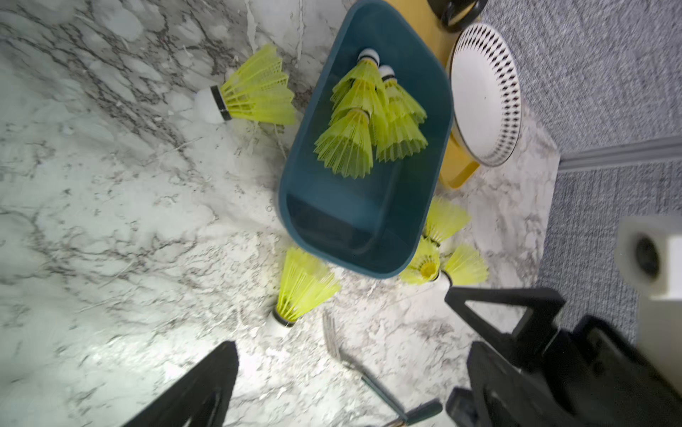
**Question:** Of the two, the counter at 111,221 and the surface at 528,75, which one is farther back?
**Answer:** surface at 528,75

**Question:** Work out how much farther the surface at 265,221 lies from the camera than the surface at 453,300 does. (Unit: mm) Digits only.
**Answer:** 39

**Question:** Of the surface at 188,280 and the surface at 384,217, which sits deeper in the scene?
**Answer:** surface at 384,217

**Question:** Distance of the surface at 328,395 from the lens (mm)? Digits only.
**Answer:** 286

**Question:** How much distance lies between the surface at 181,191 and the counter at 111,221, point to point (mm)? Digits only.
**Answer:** 50

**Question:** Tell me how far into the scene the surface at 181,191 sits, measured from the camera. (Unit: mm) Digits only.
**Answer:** 204

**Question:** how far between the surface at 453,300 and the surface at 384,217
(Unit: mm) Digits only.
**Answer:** 134

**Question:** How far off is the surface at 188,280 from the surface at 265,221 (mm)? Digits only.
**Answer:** 81

